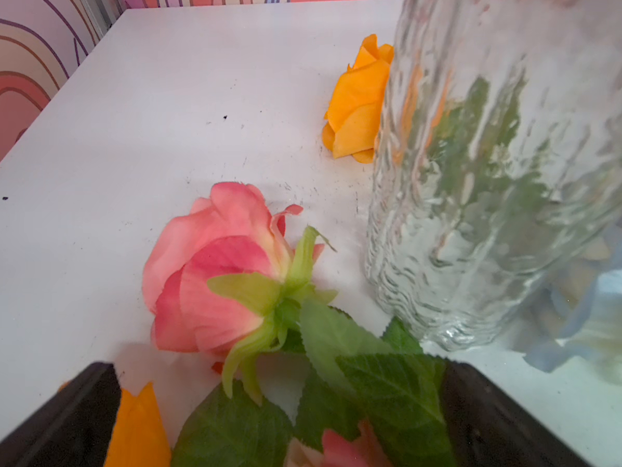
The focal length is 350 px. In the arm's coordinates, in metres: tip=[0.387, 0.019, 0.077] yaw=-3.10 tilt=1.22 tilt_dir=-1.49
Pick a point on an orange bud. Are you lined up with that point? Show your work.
Orange bud: pixel (355, 105)
Going straight down, the gripper lands at: (292, 432)
Error right in the image ≈ 0.047 m
Error up in the image ≈ 0.155 m
Image right, in the arm's axes = (cos(yaw), sin(yaw)) = (cos(-3.10), sin(-3.10)) = (-0.999, -0.042)
Image up, in the arm's axes = (-sin(yaw), cos(yaw)) = (0.042, -0.999)
Move = error right × image right + error up × image up = 0.047 × (-0.999, -0.042) + 0.155 × (0.042, -0.999) = (-0.040, -0.157) m
Goal = tip + move = (0.387, 0.019) + (-0.040, -0.157) = (0.347, -0.138) m
Distance to move = √((-0.040)² + (-0.157)²) = 0.162 m
Lined up (within 0.02 m)? 0.162 ≥ 0.02, so no
